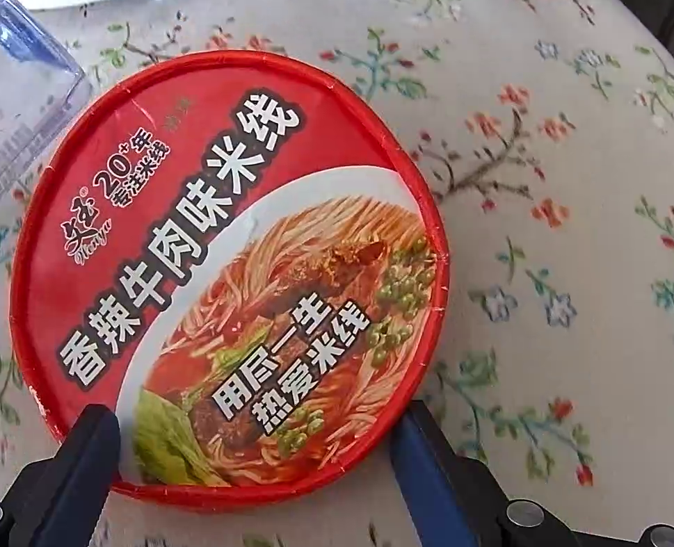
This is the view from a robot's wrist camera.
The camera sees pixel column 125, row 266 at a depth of 11.2 cm.
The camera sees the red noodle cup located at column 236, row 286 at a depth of 10.9 cm.
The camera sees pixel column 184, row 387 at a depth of 10.5 cm.
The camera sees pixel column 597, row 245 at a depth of 13.1 cm.
